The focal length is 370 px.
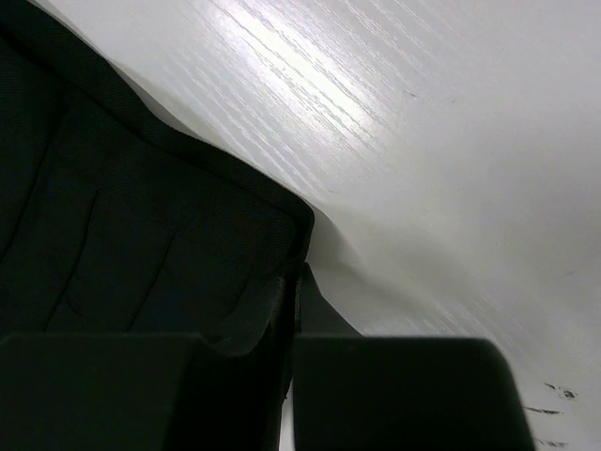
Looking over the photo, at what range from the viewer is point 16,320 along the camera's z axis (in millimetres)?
199

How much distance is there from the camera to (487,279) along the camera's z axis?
0.449 ft

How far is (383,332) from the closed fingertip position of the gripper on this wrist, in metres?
0.045

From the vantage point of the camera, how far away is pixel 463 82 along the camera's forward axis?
12.7 cm

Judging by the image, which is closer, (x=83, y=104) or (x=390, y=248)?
(x=390, y=248)

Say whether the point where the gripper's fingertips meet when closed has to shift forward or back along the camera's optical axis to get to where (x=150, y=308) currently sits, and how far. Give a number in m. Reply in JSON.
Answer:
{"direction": "forward", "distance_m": 0.028}

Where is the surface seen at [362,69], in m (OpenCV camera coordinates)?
(0.020, -0.057, 0.136)

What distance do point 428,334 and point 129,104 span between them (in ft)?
0.532

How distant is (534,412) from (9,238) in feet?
0.848

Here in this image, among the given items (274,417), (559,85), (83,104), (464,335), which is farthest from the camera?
(83,104)

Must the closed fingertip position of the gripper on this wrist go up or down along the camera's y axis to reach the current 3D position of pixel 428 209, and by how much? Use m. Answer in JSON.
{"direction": "up", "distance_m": 0.024}

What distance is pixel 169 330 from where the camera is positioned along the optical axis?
0.577ft

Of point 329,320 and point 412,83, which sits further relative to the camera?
point 412,83

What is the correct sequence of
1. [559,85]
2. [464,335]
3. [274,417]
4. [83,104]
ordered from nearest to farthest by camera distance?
[274,417] → [559,85] → [464,335] → [83,104]

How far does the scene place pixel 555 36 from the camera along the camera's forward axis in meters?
0.117

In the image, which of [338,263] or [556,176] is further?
[338,263]

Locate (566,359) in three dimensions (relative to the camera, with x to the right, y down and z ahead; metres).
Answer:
(0.095, 0.050, 0.134)

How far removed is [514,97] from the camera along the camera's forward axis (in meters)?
0.124

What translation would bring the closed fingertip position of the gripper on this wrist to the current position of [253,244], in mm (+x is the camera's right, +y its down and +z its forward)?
(-18, -10, 8)

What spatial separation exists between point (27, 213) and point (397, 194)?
0.185 metres

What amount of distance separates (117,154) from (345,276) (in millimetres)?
118

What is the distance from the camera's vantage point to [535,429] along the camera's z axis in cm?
14.2

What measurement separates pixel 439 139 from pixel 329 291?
74mm

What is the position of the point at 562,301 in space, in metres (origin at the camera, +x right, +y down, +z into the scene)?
(0.091, 0.028, 0.131)

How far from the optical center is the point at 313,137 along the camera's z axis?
14.6 cm

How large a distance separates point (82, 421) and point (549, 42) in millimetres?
150

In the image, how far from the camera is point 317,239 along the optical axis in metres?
0.153
